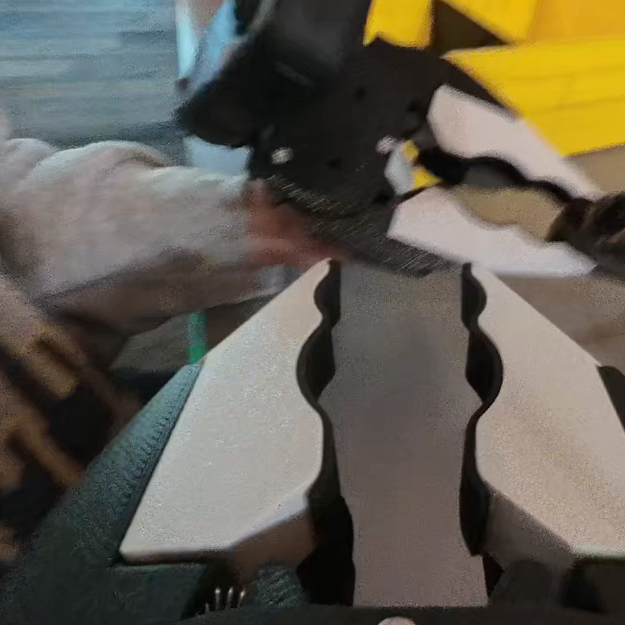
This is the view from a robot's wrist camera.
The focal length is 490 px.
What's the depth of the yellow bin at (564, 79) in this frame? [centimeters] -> It's roughly 31.8 cm from the lens.
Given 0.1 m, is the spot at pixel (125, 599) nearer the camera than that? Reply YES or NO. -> YES
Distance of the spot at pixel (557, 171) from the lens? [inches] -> It's roughly 7.9 in from the lens.
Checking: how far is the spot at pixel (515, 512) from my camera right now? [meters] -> Roughly 0.063 m from the viewpoint.
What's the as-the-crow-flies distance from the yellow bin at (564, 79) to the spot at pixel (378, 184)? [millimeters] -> approx 224 mm
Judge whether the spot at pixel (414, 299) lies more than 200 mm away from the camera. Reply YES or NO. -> YES
